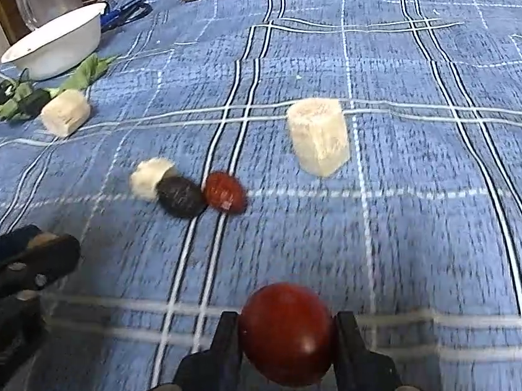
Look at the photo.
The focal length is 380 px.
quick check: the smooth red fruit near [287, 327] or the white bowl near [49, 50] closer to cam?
The smooth red fruit
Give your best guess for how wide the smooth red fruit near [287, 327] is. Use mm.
26 mm
